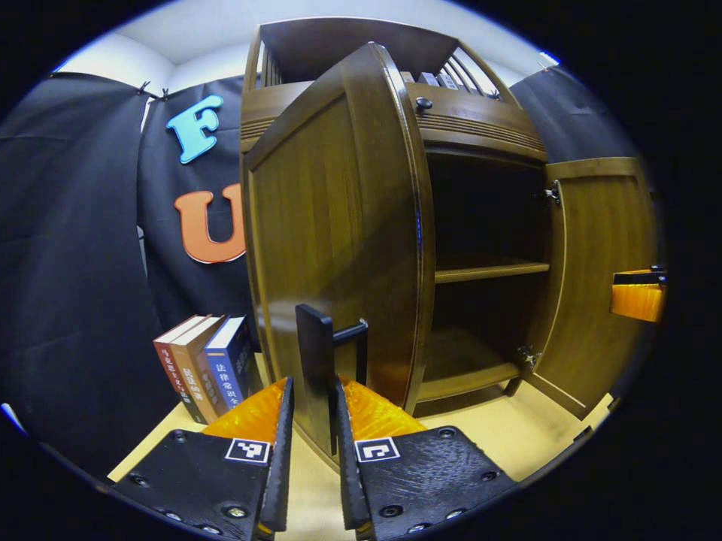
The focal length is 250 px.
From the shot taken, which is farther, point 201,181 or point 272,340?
point 201,181

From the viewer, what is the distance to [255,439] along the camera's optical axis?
0.065m

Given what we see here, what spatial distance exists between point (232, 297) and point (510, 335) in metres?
0.873

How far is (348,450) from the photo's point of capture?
0.064 meters

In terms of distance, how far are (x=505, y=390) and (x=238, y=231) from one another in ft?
3.164

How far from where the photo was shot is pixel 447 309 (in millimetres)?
749

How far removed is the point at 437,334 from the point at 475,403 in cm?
27.4

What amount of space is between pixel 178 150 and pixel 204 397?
92.5cm

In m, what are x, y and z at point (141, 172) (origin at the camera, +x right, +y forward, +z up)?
(-0.785, 0.534, 0.433)

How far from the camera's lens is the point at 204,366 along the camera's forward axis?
325 mm

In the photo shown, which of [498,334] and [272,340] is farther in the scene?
[498,334]

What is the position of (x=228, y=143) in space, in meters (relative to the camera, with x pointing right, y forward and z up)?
(-0.440, 0.638, 0.520)

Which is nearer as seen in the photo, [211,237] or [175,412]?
[175,412]

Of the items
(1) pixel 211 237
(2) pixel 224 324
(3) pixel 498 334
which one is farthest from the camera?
(1) pixel 211 237

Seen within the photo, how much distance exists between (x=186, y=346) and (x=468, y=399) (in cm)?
63.0

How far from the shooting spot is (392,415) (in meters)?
0.093

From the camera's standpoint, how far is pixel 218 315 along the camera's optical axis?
0.749 m

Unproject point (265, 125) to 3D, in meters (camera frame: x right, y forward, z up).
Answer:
(-0.120, 0.257, 0.232)

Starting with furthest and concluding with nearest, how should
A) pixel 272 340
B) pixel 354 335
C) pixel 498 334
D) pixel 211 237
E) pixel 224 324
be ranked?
1. pixel 211 237
2. pixel 498 334
3. pixel 224 324
4. pixel 272 340
5. pixel 354 335

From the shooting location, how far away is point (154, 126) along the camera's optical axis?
522mm

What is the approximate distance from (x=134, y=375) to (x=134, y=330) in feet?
0.646

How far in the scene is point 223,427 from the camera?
6.9cm

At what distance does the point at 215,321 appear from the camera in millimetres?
406
